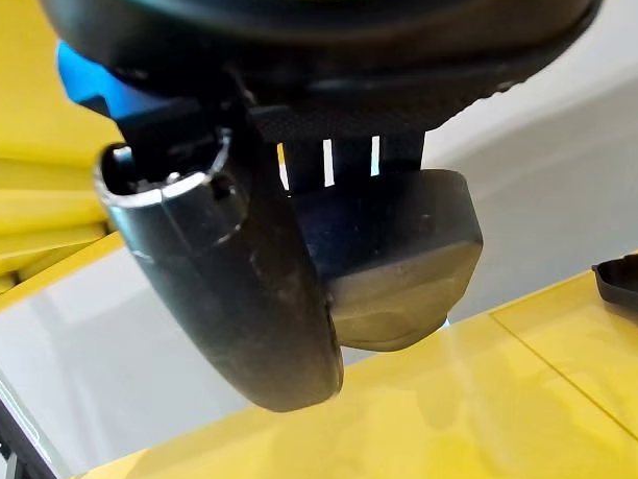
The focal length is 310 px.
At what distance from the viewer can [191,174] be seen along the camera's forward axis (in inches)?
2.11

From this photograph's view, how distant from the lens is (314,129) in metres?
0.062

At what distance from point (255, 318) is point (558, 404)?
12.85 inches

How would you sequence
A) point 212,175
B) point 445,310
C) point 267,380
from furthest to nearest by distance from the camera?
point 445,310 > point 267,380 > point 212,175

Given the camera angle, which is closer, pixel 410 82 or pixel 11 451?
pixel 410 82

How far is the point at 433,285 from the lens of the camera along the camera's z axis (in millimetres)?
90

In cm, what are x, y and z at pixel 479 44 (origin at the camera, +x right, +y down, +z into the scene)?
(2.4, -3.0, 5.0)

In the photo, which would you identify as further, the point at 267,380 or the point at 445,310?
the point at 445,310

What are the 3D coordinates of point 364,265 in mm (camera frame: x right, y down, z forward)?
(12, 7, 84)

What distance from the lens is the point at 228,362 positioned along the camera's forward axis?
70mm

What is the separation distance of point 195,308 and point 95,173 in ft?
0.099

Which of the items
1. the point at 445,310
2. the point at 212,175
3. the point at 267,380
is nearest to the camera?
the point at 212,175

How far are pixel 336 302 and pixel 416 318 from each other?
0.110ft

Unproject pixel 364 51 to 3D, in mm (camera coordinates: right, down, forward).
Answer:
(7, -28, 48)

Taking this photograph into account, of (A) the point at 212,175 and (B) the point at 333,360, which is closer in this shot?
(A) the point at 212,175

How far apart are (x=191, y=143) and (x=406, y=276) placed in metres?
0.061

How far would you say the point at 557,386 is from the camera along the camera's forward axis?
28.6 cm

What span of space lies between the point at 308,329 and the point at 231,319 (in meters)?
0.019

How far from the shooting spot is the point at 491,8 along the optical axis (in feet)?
0.147

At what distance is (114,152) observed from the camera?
0.201ft

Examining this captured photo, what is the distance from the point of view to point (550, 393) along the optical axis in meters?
0.282

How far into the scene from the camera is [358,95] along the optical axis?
0.054 meters

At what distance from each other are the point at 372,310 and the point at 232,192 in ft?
0.179
